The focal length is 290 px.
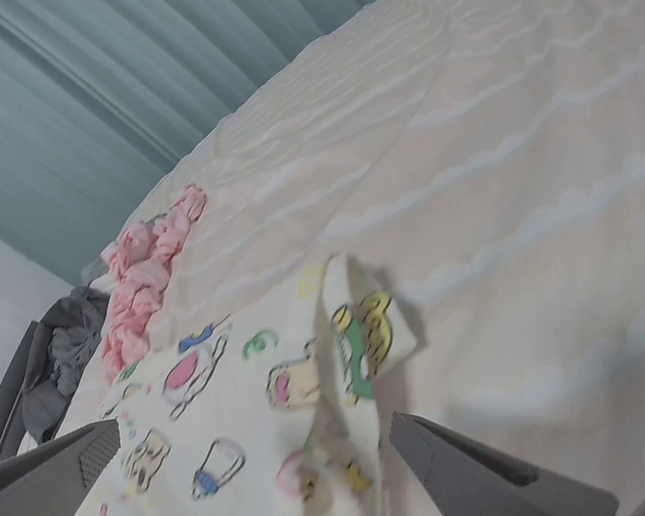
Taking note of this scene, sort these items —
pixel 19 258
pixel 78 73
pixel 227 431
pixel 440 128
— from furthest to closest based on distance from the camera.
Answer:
pixel 19 258 → pixel 78 73 → pixel 440 128 → pixel 227 431

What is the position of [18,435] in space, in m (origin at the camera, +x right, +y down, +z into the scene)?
(-1.906, 1.172, 0.985)

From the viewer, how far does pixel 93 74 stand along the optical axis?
3.166 feet

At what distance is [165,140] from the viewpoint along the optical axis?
1276mm

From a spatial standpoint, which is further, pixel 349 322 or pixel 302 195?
pixel 302 195

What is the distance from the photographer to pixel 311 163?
336 millimetres

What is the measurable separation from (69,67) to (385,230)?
5.457 ft

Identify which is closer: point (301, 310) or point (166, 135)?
point (301, 310)

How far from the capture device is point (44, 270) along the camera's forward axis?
1664 mm

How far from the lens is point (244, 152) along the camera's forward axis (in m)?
0.560

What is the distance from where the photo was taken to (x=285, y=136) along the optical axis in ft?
1.525

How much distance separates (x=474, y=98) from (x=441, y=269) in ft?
0.576

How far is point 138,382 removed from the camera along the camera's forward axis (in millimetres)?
190

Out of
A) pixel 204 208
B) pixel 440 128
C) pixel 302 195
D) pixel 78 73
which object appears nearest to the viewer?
pixel 440 128

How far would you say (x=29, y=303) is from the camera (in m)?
1.493

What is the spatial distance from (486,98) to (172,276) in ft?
1.478

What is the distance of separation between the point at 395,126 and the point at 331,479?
0.295m

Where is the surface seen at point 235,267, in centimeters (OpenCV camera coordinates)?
(-9.2, 1.0, 30.0)

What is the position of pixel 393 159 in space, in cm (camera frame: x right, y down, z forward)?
(6.4, -8.4, 25.0)

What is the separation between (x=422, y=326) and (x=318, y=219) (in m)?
0.142

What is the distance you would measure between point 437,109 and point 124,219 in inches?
72.01

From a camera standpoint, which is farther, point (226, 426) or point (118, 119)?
point (118, 119)

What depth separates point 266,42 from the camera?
108.5 centimetres
